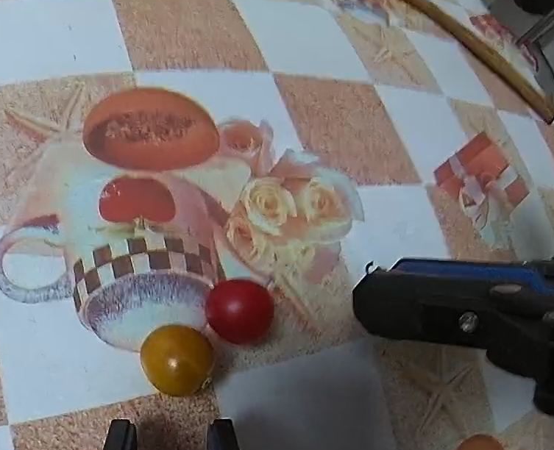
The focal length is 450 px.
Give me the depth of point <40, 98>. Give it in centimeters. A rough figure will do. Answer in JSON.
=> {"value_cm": 16}
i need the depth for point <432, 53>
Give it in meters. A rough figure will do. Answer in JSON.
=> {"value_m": 0.30}
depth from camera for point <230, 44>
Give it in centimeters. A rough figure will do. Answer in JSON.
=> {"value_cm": 21}
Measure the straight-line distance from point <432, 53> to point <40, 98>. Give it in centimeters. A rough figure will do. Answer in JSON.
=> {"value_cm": 26}
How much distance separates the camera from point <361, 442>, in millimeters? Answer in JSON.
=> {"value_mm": 152}
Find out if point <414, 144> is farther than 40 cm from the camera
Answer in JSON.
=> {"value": false}
